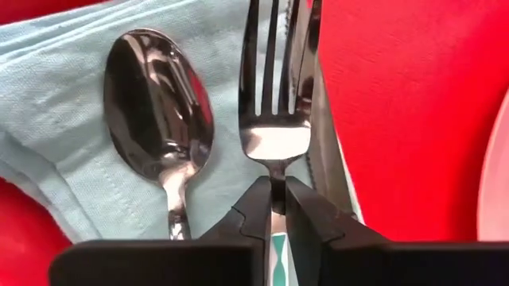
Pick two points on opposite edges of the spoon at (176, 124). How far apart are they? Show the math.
Physical size ~ 4.1 cm
Endpoints: (120, 156), (210, 106)
Size in pixels = sqrt((210 - 120)**2 + (156 - 106)**2) = 103 px
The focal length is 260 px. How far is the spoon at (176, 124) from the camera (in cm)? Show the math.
Depth = focal length * physical size / size in pixels = 260 * 4.1 / 103 = 10.3 cm
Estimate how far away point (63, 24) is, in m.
0.09
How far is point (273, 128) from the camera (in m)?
0.10
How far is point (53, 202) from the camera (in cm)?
9.8
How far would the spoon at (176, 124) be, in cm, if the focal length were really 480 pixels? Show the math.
Depth = focal length * physical size / size in pixels = 480 * 4.1 / 103 = 19.1 cm
